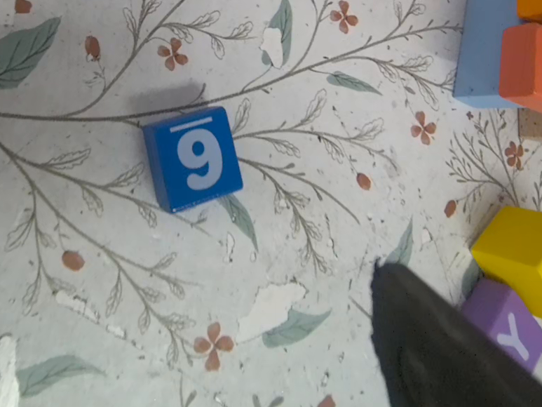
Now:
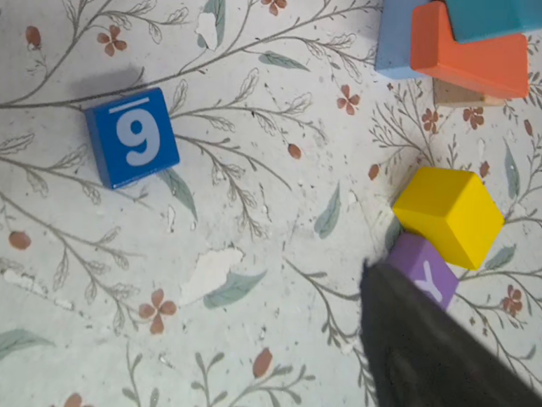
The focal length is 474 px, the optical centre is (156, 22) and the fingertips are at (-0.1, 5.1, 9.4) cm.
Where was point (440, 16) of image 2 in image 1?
[539, 39]
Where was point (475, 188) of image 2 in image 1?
out of view
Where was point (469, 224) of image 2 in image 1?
out of view
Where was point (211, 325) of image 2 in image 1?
[270, 365]
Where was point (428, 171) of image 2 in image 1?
[512, 211]
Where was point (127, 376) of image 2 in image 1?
out of view
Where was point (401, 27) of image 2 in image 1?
[486, 50]
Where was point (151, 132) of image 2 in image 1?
[214, 154]
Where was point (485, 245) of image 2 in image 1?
out of view
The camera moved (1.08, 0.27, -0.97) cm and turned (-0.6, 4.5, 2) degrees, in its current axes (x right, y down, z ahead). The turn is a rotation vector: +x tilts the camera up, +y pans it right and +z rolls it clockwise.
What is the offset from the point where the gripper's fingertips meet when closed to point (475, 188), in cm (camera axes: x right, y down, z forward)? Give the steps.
Same point in image 1: out of view, so can't triangulate
Estimated depth ~ 22.5 cm
Right of the camera ~ 15.3 cm
Down from the camera ~ 7.4 cm
Offset = (right, down, depth) - fingertips = (15.3, 7.4, 22.5) - (-0.1, 5.1, 9.4) = (15.4, 2.3, 13.1) cm
Would the fingertips close on that exact spot? no
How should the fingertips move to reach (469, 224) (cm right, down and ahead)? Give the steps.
Same point in image 1: out of view, so can't triangulate
Estimated depth ~ 21.9 cm
Right of the camera ~ 14.6 cm
Down from the camera ~ 8.8 cm
Offset = (right, down, depth) - fingertips = (14.6, 8.8, 21.9) - (-0.1, 5.1, 9.4) = (14.7, 3.7, 12.5) cm
Would the fingertips close on that exact spot? no
